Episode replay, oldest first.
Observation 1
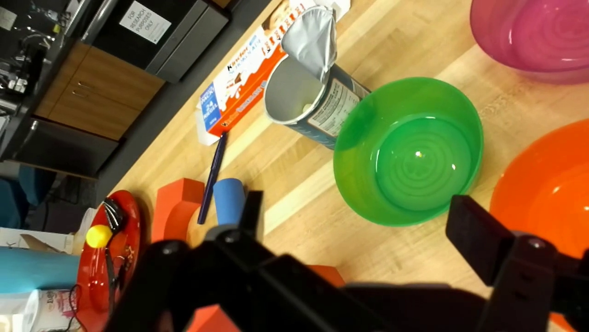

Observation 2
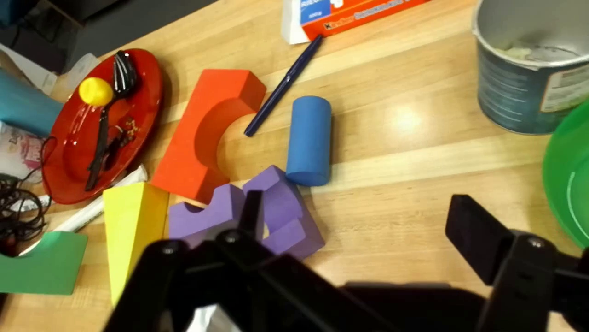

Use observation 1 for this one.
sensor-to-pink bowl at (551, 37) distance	0.254 metres
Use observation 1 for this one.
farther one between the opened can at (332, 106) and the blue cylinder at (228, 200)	the blue cylinder
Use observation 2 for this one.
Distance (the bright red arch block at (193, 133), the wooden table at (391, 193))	0.222 metres
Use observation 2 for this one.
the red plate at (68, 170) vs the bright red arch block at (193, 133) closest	the bright red arch block
